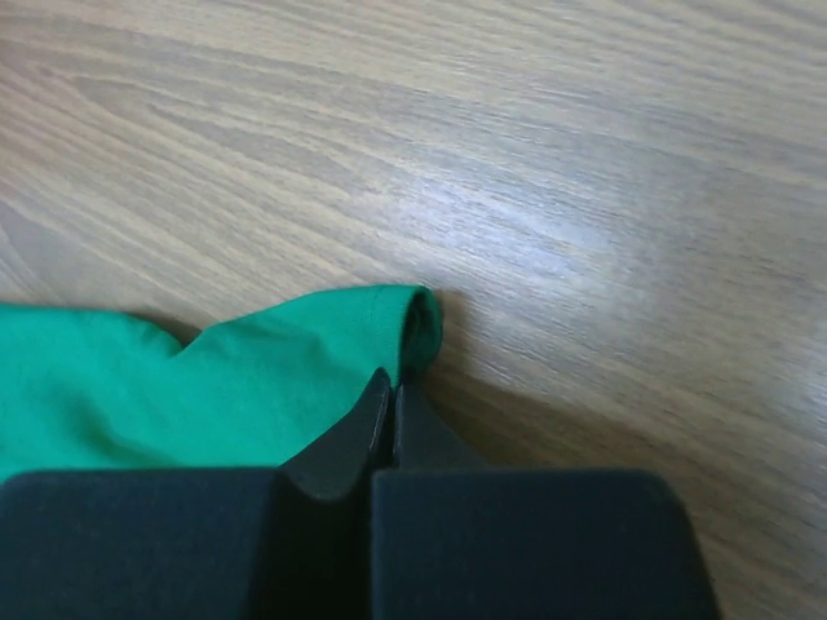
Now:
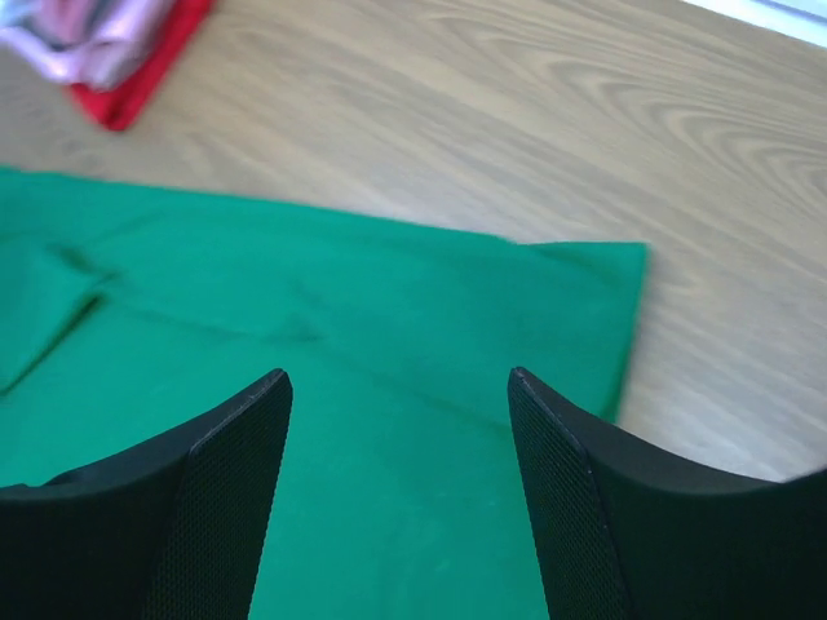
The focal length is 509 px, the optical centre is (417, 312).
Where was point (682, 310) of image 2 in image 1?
[574, 326]
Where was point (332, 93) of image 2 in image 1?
[76, 91]
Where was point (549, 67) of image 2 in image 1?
out of view
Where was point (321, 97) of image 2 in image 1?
[68, 101]
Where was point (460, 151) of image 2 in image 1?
[210, 124]
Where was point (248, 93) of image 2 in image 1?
[12, 124]
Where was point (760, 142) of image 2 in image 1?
out of view
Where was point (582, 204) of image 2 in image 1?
[374, 159]
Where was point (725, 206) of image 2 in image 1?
[614, 80]
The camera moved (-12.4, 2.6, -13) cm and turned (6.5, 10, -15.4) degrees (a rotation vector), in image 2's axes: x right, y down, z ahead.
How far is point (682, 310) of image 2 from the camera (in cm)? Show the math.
In image 1: (574, 326)
Lens distortion: small
With the camera's turn undone = (574, 326) rotated by (-6.5, -10, 15.4) degrees = (467, 411)
Parallax in x = 467 - 682 = -215 px
Pixels from centre = 467 - 417 = 50 px
Depth = (focal length · move right - pixels from centre · move ahead) / parallax = (509 · (-12.4) - 50 · (-13)) / (-215) = (-6311.6 - (-650)) / (-215) = -5661.6 / (-215) = 26.3 cm
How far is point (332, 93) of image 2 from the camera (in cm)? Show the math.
In image 1: (76, 91)
Lens distortion: small
With the camera's turn undone = (76, 91) rotated by (-6.5, -10, 15.4) degrees = (28, 33)
Parallax in x = 28 - 332 = -304 px
Pixels from centre = 28 - 417 = -389 px
Depth = (focal length · move right - pixels from centre · move ahead) / parallax = (509 · (-12.4) - (-389) · (-13)) / (-304) = (-6311.6 - 5057) / (-304) = -11368.6 / (-304) = 37.4 cm
